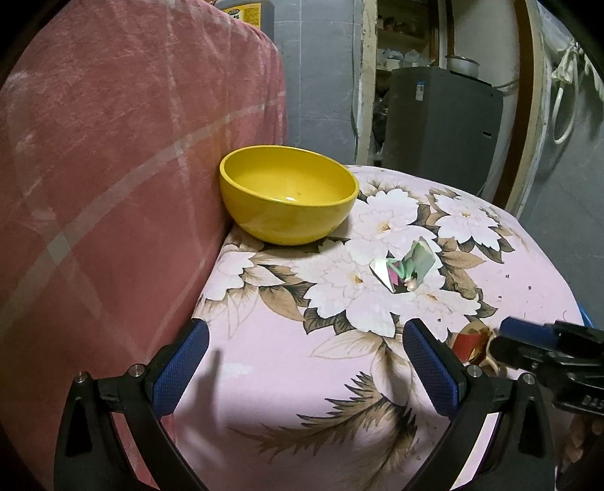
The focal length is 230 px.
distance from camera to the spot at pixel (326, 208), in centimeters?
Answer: Around 17.7 centimeters.
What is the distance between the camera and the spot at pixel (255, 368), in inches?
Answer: Around 5.0 inches.
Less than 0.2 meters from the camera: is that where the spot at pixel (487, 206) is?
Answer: No.
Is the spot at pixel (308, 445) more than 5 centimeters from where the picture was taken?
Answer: Yes.
